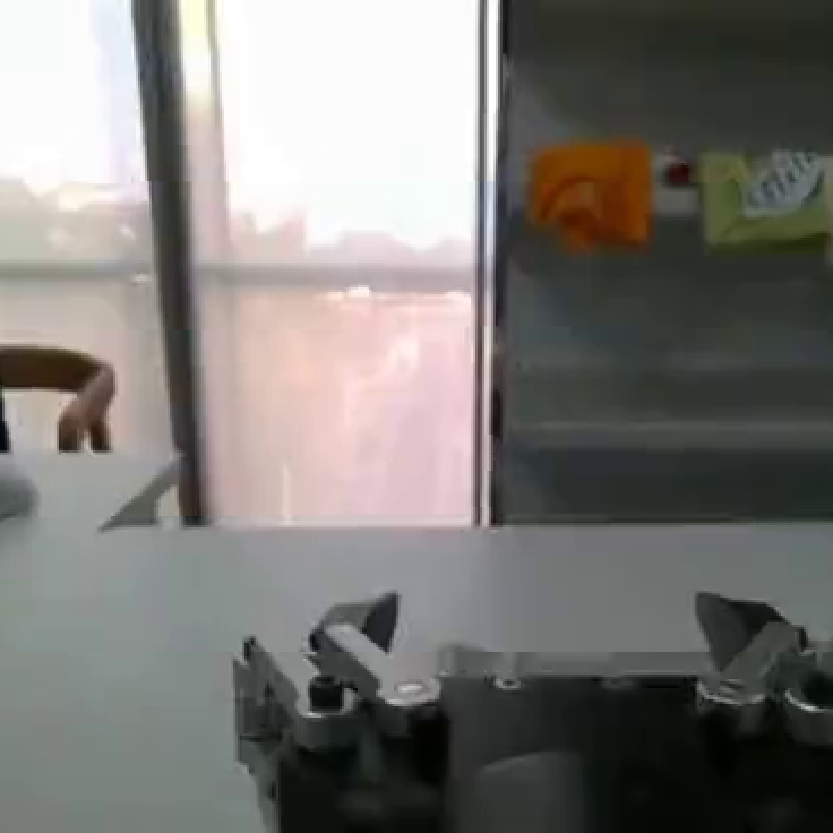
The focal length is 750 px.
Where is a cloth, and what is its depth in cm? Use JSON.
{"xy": [589, 184], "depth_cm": 107.2}
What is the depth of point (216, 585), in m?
0.53
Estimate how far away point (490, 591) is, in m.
0.53
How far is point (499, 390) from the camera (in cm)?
105.9
